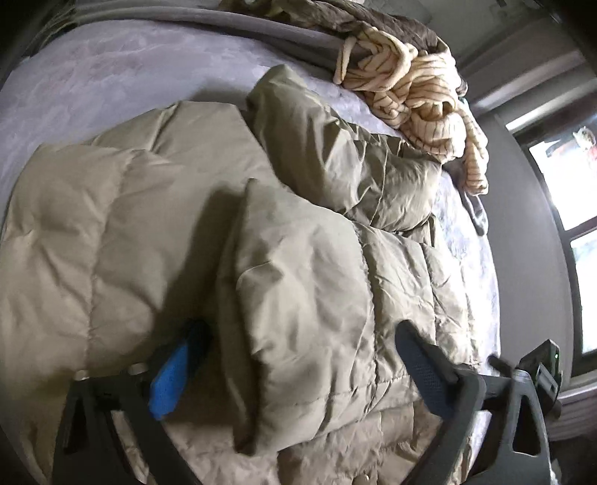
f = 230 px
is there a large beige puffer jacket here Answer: Yes.
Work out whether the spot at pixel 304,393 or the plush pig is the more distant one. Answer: Not in frame.
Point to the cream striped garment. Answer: 413,100
